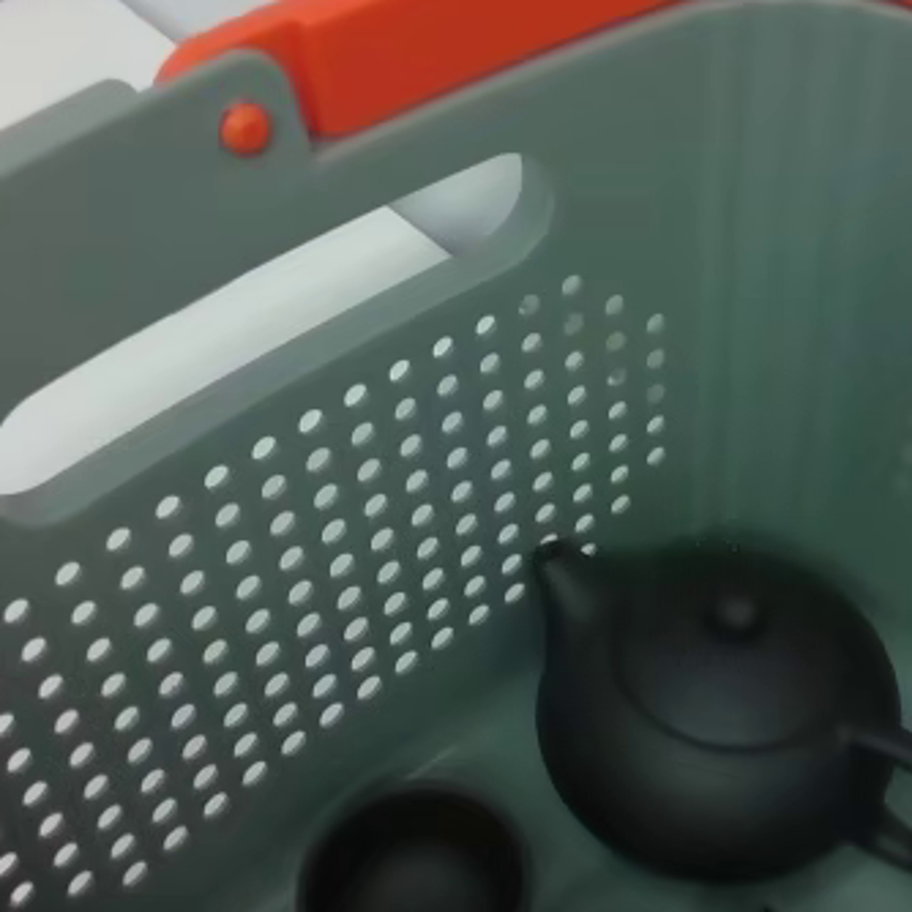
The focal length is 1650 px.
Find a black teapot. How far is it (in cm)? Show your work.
Location: (724, 738)
Edge pixels: (765, 555), (765, 875)
Size in the image = 875 − 555 = 320 px
True size ≈ 6.9 cm
Depth = focal length × true size / size in the image = 1650 × 6.9 / 320 = 35.6 cm
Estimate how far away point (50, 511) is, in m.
0.278
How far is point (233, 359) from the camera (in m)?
0.490
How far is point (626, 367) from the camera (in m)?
0.362
